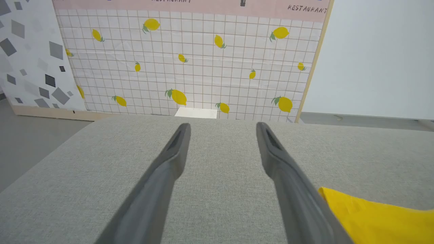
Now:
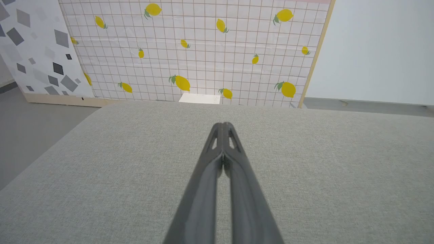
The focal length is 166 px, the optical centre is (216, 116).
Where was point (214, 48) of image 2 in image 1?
[211, 63]
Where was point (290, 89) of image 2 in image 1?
[286, 104]
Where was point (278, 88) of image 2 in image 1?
[275, 103]
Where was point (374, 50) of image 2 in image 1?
[366, 67]
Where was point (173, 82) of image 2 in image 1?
[169, 96]
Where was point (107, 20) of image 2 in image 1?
[105, 34]
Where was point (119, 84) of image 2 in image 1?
[113, 97]
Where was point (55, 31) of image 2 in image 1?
[50, 43]
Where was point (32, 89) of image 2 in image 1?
[21, 101]
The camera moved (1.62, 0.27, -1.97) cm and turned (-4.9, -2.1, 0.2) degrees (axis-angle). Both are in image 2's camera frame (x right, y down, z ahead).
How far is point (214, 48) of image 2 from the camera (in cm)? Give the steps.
In image 1: (211, 63)
Lens distortion: small
Without the rotation = (211, 63) rotated by (4.9, 2.1, -0.2) degrees = (217, 47)
Disparity in x = 217 − 214 = 3 px, too small to triangulate
Estimated depth ≈ 83.4 cm
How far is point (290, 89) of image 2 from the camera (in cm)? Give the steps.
In image 1: (286, 104)
Lens distortion: small
Without the rotation = (286, 104) rotated by (4.9, 2.1, -0.2) degrees = (294, 89)
Disparity in x = 294 − 290 = 4 px, too small to triangulate
Estimated depth ≈ 93.0 cm
